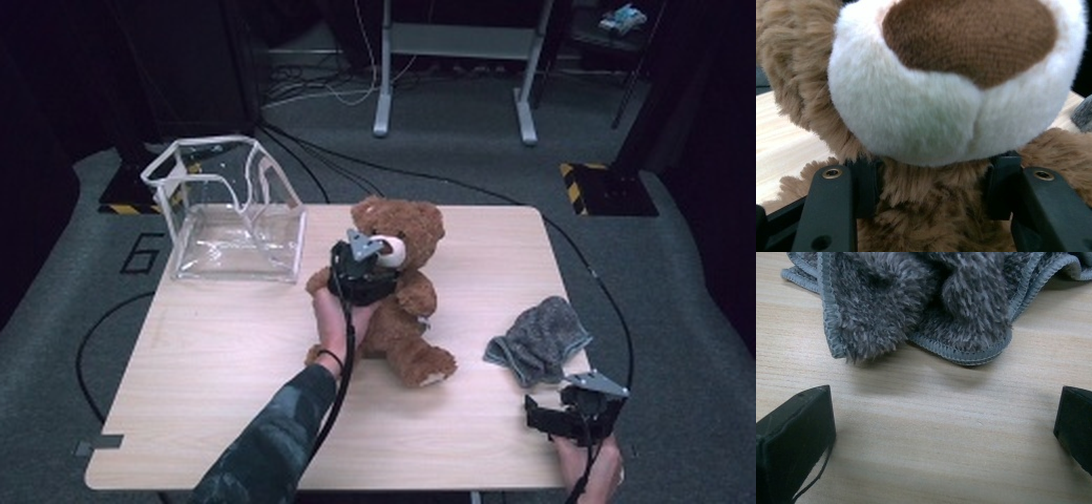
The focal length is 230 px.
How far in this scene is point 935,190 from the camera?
0.257 ft

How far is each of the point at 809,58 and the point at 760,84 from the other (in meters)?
1.615

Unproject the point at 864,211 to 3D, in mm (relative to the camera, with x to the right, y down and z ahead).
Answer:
(-20, 29, 77)

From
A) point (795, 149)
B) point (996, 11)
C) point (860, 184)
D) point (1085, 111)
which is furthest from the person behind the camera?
point (1085, 111)

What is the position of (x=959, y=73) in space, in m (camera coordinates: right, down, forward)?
(0.008, -0.012, 0.054)

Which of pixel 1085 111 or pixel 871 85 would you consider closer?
pixel 871 85

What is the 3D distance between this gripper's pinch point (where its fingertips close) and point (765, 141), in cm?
26.3

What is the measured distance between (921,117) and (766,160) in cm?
28.1

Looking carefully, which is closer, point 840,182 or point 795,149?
point 840,182

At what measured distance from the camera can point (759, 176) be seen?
24.4cm

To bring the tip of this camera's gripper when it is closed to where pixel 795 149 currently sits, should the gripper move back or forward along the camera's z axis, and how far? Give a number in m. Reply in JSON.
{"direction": "forward", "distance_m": 0.160}

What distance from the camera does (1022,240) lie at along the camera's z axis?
0.237ft

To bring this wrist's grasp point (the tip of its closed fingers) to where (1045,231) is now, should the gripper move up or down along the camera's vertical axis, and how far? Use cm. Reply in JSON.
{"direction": "down", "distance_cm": 1.8}

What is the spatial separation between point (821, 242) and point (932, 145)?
3.6 cm

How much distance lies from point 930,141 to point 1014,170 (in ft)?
0.111

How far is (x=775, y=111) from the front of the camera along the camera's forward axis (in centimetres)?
31.5

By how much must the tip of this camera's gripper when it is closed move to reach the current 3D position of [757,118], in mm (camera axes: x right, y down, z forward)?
(-237, -19, 190)

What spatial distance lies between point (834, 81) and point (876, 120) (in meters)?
0.016

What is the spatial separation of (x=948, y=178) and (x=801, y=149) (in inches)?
10.07

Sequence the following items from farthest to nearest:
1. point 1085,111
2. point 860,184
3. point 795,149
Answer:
point 1085,111, point 795,149, point 860,184

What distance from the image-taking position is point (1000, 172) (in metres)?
0.077

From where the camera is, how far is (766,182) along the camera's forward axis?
241 mm

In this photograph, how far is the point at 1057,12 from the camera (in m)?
0.057

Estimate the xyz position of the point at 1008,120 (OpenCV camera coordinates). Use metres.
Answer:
(0.022, -0.001, 0.061)

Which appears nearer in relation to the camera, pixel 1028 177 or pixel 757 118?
pixel 1028 177

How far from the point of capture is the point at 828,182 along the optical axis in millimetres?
65

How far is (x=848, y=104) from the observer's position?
0.060m
